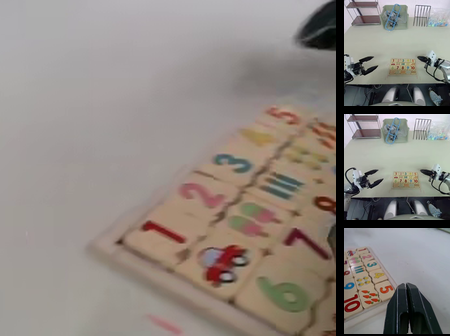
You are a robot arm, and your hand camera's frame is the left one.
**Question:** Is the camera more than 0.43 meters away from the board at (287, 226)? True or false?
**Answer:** False.

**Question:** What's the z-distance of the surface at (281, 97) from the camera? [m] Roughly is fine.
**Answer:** Roughly 0.39 meters.

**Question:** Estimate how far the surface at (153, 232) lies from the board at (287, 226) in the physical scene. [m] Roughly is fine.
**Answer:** Roughly 0.06 meters.

